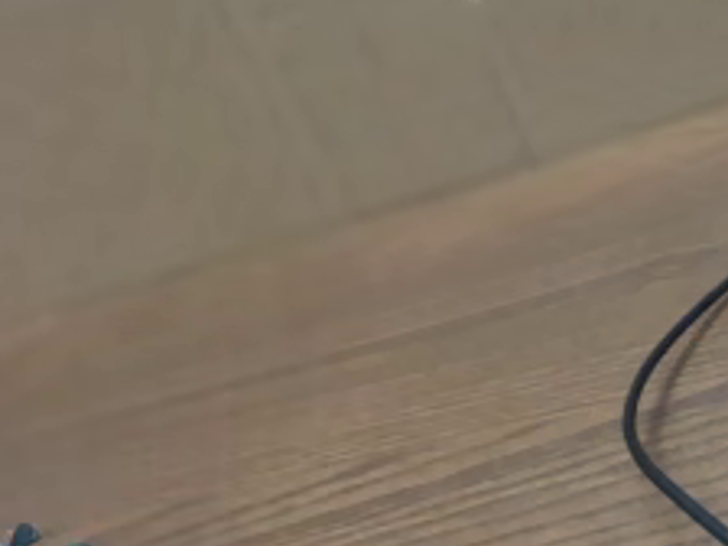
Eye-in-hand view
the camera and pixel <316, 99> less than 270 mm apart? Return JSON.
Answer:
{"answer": false}
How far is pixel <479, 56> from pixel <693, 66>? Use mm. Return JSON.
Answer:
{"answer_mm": 129}
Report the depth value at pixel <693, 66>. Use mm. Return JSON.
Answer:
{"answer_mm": 592}
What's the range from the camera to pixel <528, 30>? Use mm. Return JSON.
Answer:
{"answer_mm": 611}
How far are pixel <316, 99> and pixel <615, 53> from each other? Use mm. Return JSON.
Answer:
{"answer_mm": 192}
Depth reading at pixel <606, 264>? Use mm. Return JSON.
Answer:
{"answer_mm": 508}
